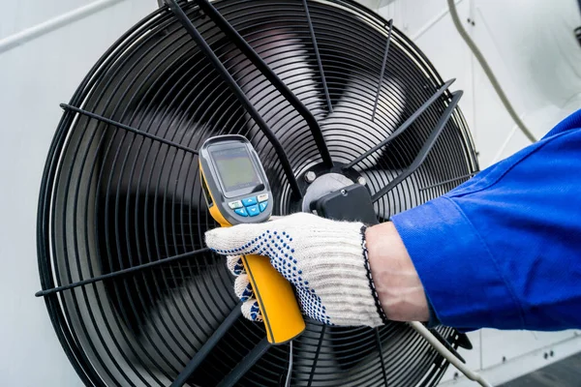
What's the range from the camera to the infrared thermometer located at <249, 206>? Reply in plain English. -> Looking through the camera, the infrared thermometer located at <249, 206> is about 425 millimeters away.
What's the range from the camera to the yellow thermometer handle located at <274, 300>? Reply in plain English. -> Looking through the camera, the yellow thermometer handle located at <274, 300> is about 405 millimeters away.
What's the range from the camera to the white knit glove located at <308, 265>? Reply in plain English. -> Looking through the camera, the white knit glove located at <308, 265> is about 381 millimeters away.
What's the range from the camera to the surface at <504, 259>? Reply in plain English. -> Looking through the camera, the surface at <504, 259> is about 322 millimeters away.
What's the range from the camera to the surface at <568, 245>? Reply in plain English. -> Looking through the camera, the surface at <568, 245> is about 311 millimeters away.
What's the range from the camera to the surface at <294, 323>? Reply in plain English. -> Looking through the camera, the surface at <294, 323> is about 411 millimeters away.
